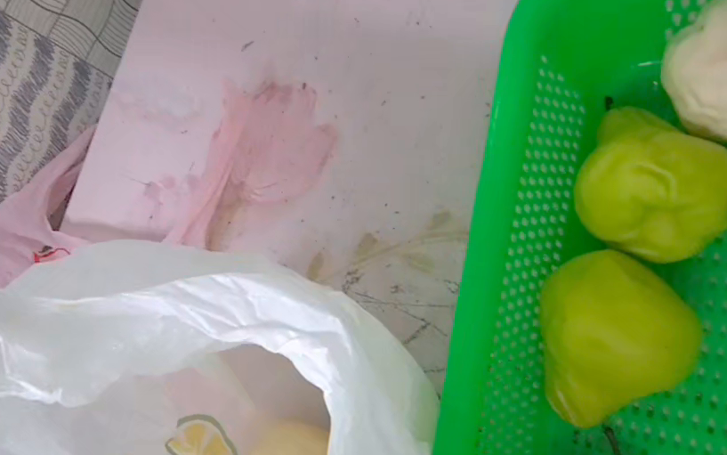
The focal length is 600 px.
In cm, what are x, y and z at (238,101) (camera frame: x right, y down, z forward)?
(-11.8, -11.0, 54.3)

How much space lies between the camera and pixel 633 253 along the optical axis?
356 millimetres

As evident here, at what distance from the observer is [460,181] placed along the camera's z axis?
444 millimetres

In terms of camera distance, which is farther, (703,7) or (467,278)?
(703,7)

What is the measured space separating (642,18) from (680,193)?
11.0 cm

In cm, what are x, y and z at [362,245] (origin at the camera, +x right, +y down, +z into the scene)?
(-0.5, 1.2, 46.3)

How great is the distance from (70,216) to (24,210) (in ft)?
0.169

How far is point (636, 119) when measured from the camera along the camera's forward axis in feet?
1.212

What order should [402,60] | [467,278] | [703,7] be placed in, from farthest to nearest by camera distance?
1. [402,60]
2. [703,7]
3. [467,278]

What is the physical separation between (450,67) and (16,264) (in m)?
0.464

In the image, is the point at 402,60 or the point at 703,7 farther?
the point at 402,60

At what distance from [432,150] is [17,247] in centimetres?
44.1

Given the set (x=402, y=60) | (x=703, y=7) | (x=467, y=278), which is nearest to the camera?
(x=467, y=278)

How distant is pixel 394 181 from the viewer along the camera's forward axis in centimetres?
46.4

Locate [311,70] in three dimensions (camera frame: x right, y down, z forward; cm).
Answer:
(-4.8, -12.6, 51.6)

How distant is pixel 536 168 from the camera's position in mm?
355

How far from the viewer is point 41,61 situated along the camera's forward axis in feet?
1.976

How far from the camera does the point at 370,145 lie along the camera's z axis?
478 millimetres

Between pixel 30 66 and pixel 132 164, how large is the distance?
0.527 ft

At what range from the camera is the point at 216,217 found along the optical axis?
1.702ft

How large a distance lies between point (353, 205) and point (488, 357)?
0.593ft

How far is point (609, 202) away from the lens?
34.1cm
